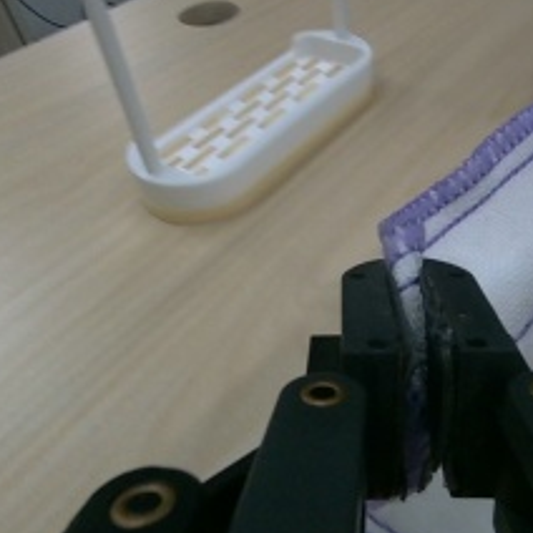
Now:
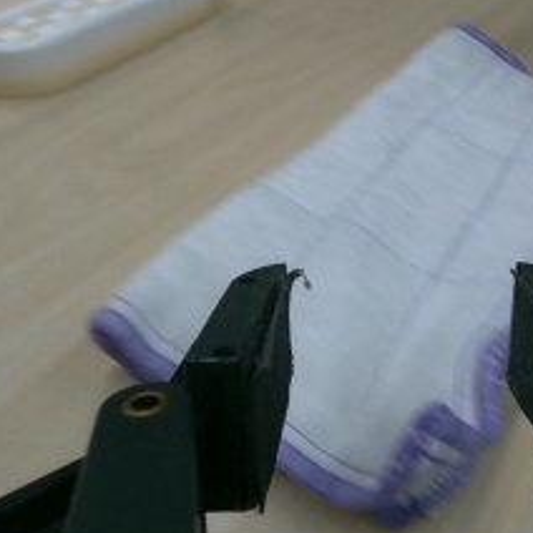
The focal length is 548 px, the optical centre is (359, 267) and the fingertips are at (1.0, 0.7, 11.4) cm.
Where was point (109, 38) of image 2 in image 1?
[285, 149]
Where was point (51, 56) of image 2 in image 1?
[234, 181]
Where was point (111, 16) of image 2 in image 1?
[284, 129]
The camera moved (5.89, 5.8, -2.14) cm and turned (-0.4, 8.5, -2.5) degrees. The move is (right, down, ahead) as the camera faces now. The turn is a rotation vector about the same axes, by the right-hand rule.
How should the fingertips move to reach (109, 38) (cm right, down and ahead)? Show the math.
Match in image 1: (285, 149)
Lens distortion: small
Without the rotation = (285, 149) rotated by (0.4, -8.5, 2.5) degrees = (205, 136)
Disparity in y = 136 − 38 = 98 px
Pixels from centre = 136 − 267 = -131 px
Depth = (focal length × move down − pixels from centre × move ahead) / disparity = (548 × 5.8 − (-131) × (-2.14)) / 98 = (3178.4 − 280.34) / 98 = 2898.06 / 98 = 29.6 cm
Right of the camera ≈ -13.7 cm
Down from the camera ≈ -12.5 cm
Offset = (right, down, depth) − fingertips = (-13.7, -12.5, 29.6) − (1.0, 0.7, 11.4) = (-14.7, -13.2, 18.2) cm
Would closing now pinch that exact spot? no
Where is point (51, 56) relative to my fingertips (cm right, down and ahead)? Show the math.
Match in image 1: (234, 181)
Lens distortion: small
Without the rotation = (234, 181) rotated by (0.4, -8.5, 2.5) degrees = (149, 166)
Disparity in y = 166 − 56 = 110 px
Pixels from centre = 166 − 267 = -101 px
Depth = (focal length × move down − pixels from centre × move ahead) / disparity = (548 × 5.8 − (-101) × (-2.14)) / 110 = (3178.4 − 216.14) / 110 = 2962.26 / 110 = 26.9 cm
Right of the camera ≈ -15.3 cm
Down from the camera ≈ -10.5 cm
Offset = (right, down, depth) − fingertips = (-15.3, -10.5, 26.9) − (1.0, 0.7, 11.4) = (-16.3, -11.2, 15.5) cm
Would closing now pinch that exact spot? no
